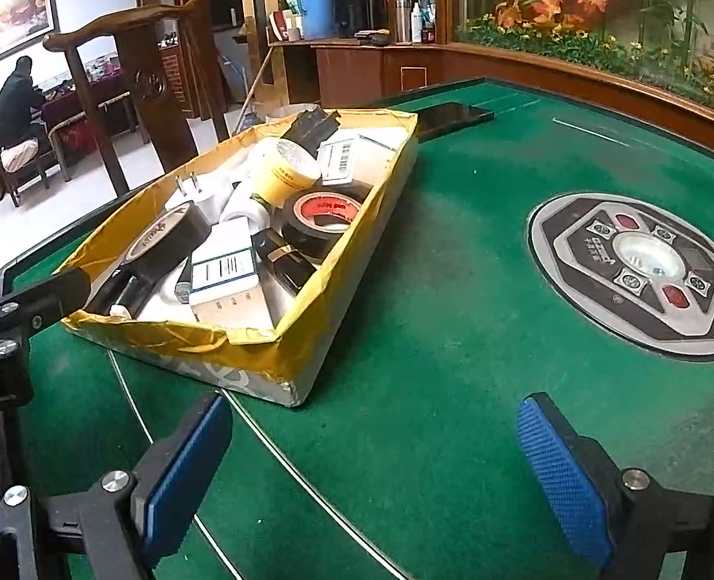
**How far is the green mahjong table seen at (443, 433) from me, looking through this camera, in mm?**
157 millimeters

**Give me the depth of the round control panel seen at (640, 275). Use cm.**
21.8 centimeters

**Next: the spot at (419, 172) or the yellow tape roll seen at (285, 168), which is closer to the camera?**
the yellow tape roll seen at (285, 168)

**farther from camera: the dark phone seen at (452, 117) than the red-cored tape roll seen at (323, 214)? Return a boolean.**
true

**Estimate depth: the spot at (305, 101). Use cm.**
205.5 centimeters

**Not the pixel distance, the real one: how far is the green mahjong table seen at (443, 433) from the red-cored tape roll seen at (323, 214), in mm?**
155 millimeters

